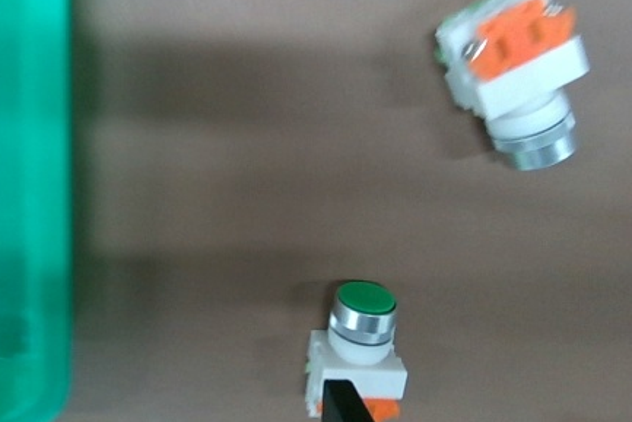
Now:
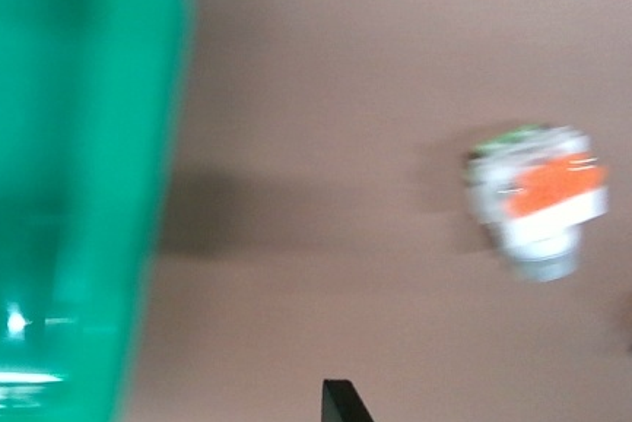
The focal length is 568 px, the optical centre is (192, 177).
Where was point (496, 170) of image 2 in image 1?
[456, 31]
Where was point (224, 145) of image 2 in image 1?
[164, 35]
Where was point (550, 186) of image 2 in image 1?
[519, 39]
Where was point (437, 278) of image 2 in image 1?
[431, 189]
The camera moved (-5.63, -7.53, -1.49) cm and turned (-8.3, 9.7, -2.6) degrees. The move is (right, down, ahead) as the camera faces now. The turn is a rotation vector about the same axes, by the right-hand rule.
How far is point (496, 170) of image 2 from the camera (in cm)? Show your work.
Same point in image 1: (456, 31)
Lens distortion: small
Corrected for the turn = (456, 31) rotated by (8.3, -9.7, 2.6) degrees = (364, -38)
Parallax in y = -38 − 170 = -208 px
Pixels from centre = -38 − 177 = -215 px
Depth = (focal length × move down − pixels from centre × move ahead) ÷ parallax = (568 × (-7.53) − (-215) × (-1.49)) ÷ (-208) = (-4277.04 − 320.35) ÷ (-208) = -4597.39 ÷ (-208) = 22.1 cm
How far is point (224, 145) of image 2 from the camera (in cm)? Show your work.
Same point in image 1: (164, 35)
Lens distortion: small
Corrected for the turn = (164, 35) rotated by (8.3, -9.7, 2.6) degrees = (71, -64)
Parallax in y = -64 − 145 = -209 px
Pixels from centre = -64 − 177 = -241 px
Depth = (focal length × move down − pixels from centre × move ahead) ÷ parallax = (568 × (-7.53) − (-241) × (-1.49)) ÷ (-209) = (-4277.04 − 359.09) ÷ (-209) = -4636.13 ÷ (-209) = 22.2 cm
